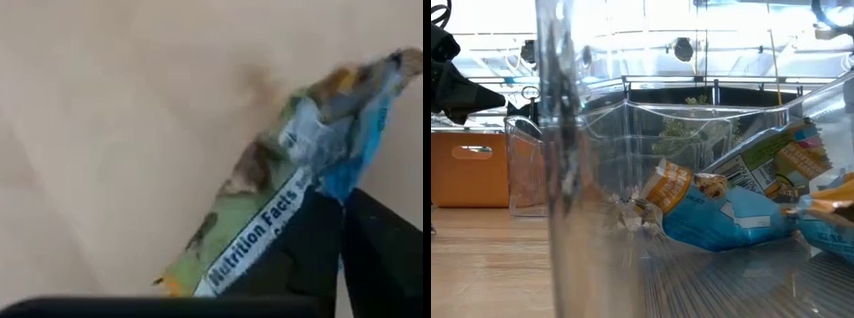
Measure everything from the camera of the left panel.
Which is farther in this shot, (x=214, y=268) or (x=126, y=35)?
(x=126, y=35)

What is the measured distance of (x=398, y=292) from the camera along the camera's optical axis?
6.3 cm

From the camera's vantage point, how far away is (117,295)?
0.149 meters

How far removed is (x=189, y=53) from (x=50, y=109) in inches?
1.87

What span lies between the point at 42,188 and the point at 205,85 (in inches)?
2.41

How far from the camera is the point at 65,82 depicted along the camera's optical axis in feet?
0.485

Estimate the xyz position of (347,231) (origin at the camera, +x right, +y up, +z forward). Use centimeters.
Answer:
(2.7, -1.5, 8.9)

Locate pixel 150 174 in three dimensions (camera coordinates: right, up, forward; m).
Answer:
(-0.017, -0.004, 0.142)

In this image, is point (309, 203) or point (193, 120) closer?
point (309, 203)

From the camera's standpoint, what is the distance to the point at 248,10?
0.423 ft

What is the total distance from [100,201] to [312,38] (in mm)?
81

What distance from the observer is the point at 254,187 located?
4.16 inches

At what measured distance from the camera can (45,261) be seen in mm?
155

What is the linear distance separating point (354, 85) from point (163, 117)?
6.1cm

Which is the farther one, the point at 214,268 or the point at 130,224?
the point at 130,224

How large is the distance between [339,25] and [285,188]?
0.052 m

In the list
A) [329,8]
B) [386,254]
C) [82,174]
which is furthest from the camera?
[82,174]

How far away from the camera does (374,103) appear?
3.90 inches

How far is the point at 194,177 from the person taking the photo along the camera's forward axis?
0.453ft

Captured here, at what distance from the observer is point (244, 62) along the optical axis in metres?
0.130

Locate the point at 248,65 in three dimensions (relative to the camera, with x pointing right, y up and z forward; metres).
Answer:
(0.011, 0.027, 0.130)

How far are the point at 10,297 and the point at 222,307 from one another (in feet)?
0.463

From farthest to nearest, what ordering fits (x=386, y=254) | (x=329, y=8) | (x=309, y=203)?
(x=329, y=8)
(x=309, y=203)
(x=386, y=254)
